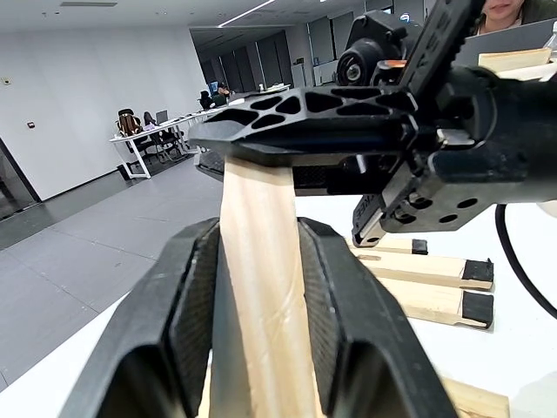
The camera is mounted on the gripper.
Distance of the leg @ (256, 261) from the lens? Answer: approximately 9 cm
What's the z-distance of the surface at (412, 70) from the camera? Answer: approximately 11 cm
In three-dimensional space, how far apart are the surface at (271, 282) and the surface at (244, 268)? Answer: approximately 1 cm
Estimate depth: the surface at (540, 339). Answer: approximately 23 cm
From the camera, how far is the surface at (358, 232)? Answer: approximately 15 cm
